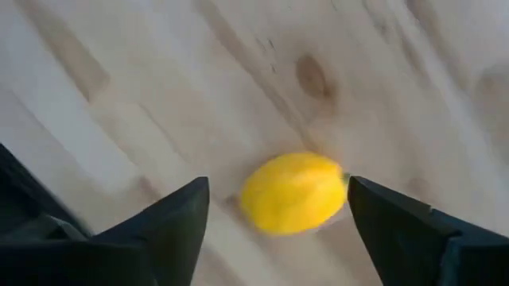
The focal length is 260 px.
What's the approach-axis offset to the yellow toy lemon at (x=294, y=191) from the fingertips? 3.5 centimetres.
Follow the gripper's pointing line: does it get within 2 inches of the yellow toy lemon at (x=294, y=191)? Yes.
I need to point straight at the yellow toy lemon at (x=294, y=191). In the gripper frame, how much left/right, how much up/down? 1.0 centimetres right; 2.3 centimetres down.
